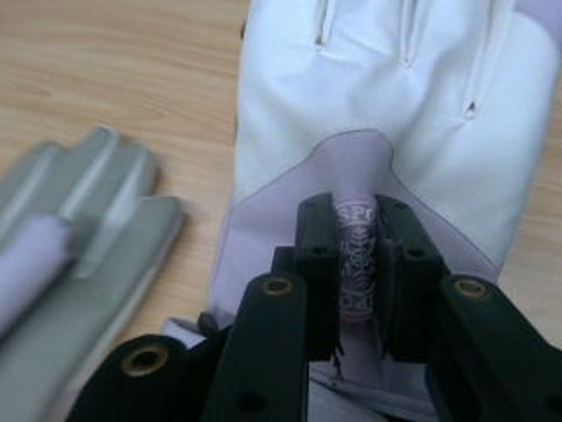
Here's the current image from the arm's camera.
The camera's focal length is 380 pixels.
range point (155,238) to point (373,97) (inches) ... 5.5
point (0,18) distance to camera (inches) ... 14.0
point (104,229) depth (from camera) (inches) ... 8.2
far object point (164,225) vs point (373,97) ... point (164,225)
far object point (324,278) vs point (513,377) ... point (324,278)
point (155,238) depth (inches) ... 8.0
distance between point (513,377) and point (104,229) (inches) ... 7.9
